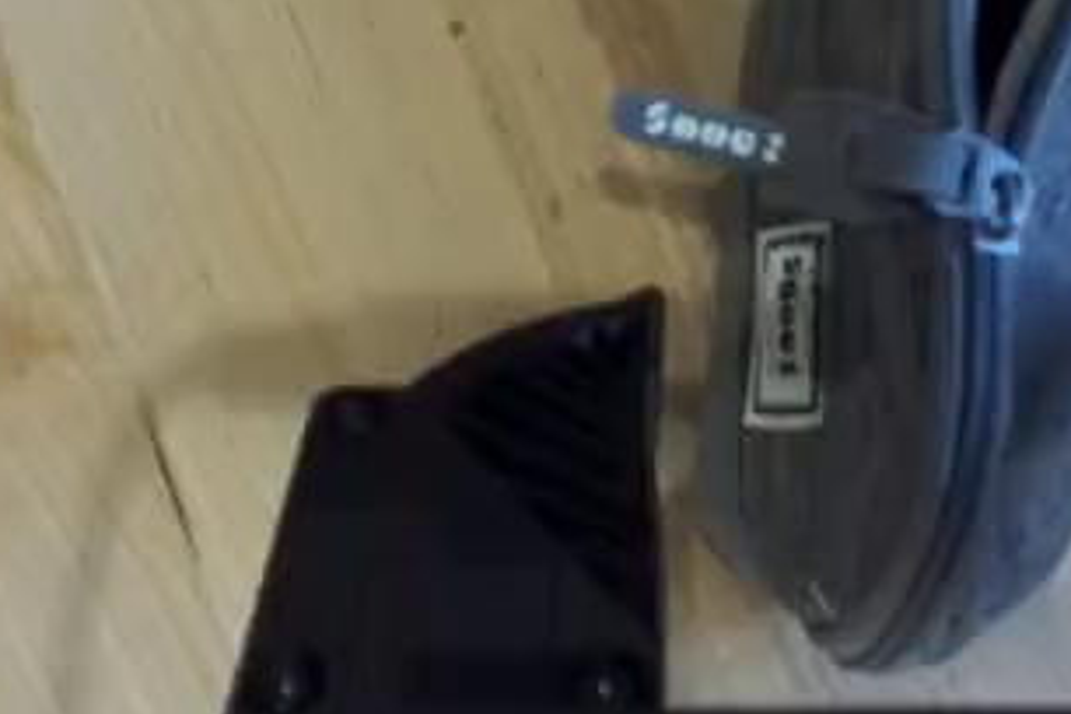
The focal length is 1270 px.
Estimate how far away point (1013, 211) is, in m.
0.182
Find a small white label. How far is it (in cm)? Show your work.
Position in the image: (789, 246)
Edge pixels: (785, 429), (790, 226)
Span in the image = sqrt((790 - 785)^2 + (429 - 226)^2) = 203 px
Real span ≈ 3.6 cm
Distance from the camera = focal length * real span / span in the image = 1270 * 3.6 / 203 = 22.5 cm
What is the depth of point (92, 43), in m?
0.284
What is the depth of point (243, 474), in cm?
27.0
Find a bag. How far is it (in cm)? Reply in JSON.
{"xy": [950, 316], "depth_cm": 18.1}
